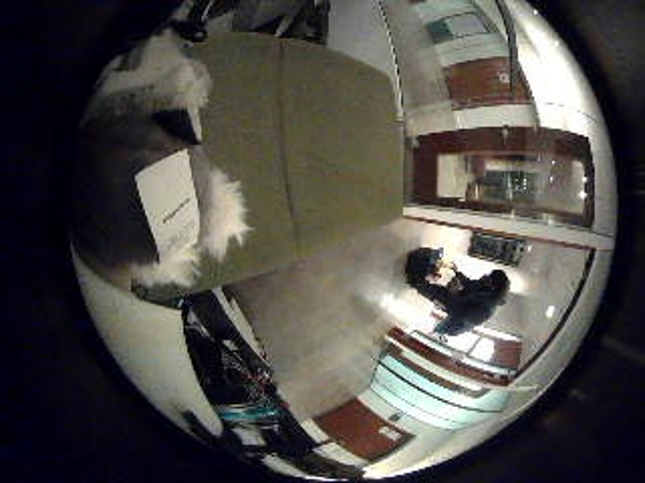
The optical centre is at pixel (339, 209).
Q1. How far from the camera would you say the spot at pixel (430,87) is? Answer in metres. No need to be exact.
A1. Looks like 1.23 metres.

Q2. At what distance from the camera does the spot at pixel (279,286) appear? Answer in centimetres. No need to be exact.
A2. I'd estimate 86 centimetres.

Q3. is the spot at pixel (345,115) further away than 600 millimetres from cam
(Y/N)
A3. N

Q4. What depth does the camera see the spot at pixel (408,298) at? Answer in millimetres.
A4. Around 2074 millimetres.

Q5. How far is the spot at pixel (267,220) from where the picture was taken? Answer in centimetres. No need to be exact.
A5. Approximately 37 centimetres.

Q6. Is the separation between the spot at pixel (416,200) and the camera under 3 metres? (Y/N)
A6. Y

